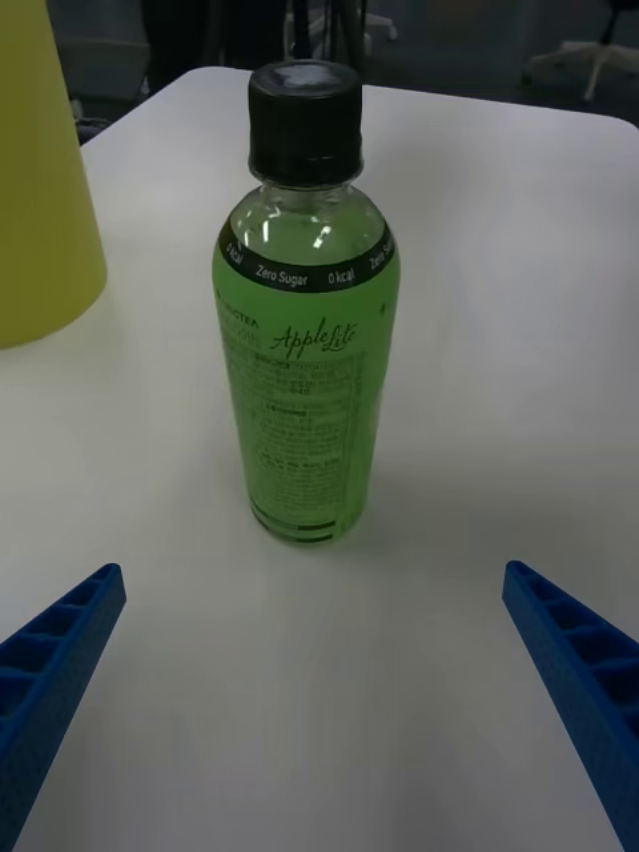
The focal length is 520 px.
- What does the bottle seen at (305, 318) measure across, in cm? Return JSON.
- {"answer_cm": 5.7}
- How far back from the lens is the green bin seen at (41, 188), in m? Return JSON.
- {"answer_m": 0.320}
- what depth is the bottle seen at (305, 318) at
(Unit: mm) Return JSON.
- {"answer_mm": 155}
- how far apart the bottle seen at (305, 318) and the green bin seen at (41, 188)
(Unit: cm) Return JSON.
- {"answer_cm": 26.1}
